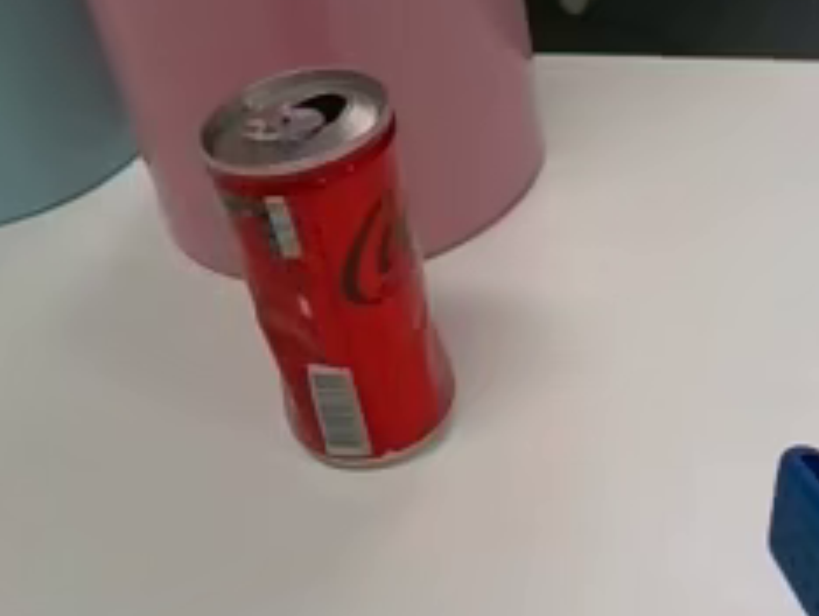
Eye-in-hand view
Question: I need the length of the can located at 334,267.
Answer: 0.113 m

Question: For my lab report, what is the width of the can located at 334,267?
Answer: 0.046 m

